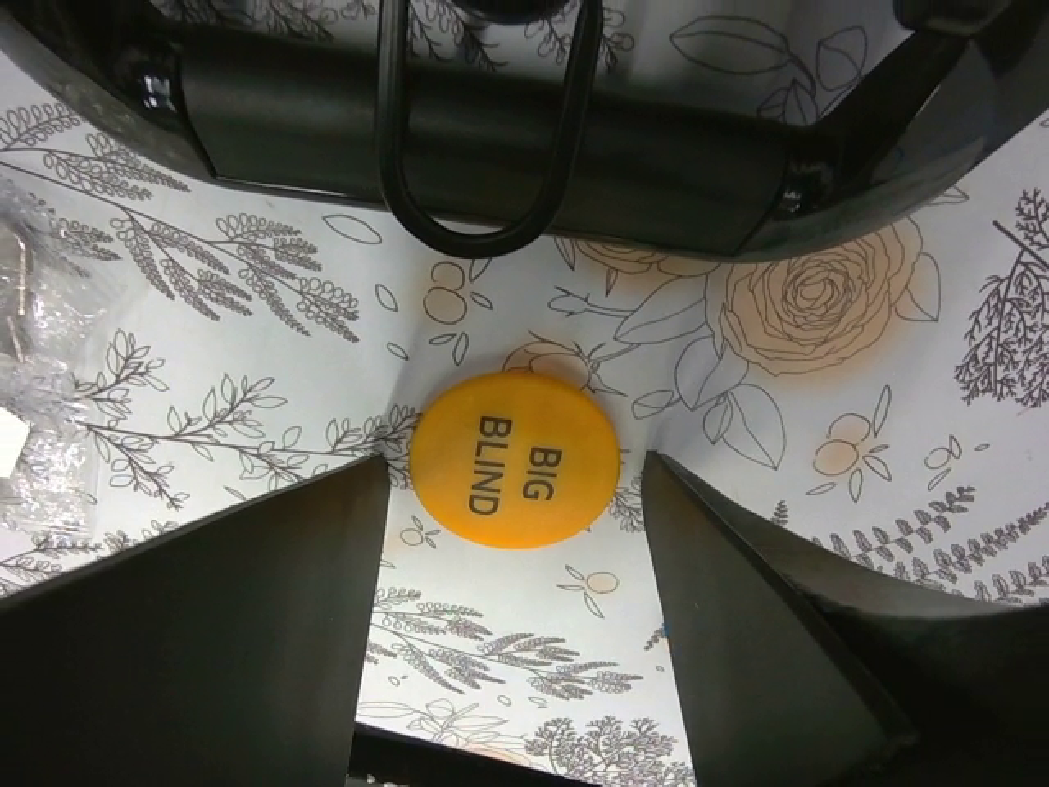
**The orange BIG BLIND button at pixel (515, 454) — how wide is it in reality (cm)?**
4.8 cm

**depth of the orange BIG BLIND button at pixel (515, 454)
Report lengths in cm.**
14.6 cm

